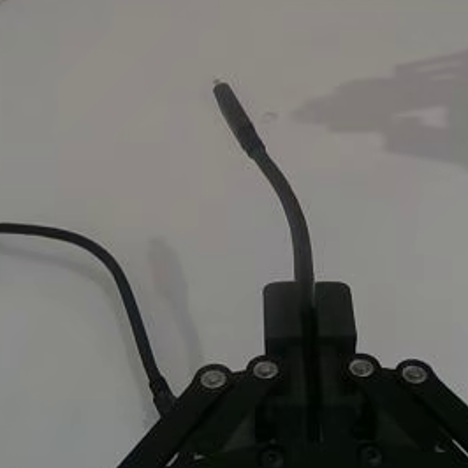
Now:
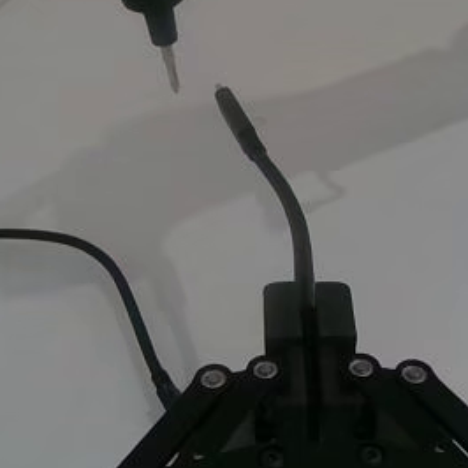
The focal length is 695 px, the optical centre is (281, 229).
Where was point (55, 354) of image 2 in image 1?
[55, 352]
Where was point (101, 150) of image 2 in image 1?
[107, 143]
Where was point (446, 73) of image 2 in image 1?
[461, 70]
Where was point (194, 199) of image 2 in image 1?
[200, 195]
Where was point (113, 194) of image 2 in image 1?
[118, 189]
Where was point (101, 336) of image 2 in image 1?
[102, 335]
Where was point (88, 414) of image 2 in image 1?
[87, 415]
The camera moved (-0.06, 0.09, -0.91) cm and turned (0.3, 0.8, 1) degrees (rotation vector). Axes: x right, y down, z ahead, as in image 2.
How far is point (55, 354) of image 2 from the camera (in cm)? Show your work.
Match in image 1: (55, 352)
Lens distortion: small
With the camera's turn undone = (55, 352) rotated by (-0.3, -0.8, -1) degrees = (46, 360)
Shift in x = 46 − 55 = -9 px, too small to triangulate
Depth by eye ≈ 30.0 cm
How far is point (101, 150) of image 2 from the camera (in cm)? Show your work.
Match in image 1: (107, 143)
Lens distortion: small
With the camera's turn undone = (107, 143) rotated by (-0.3, -0.8, -1) degrees = (95, 150)
Shift in x = 95 − 101 = -6 px, too small to triangulate
Depth by eye ≈ 39.1 cm
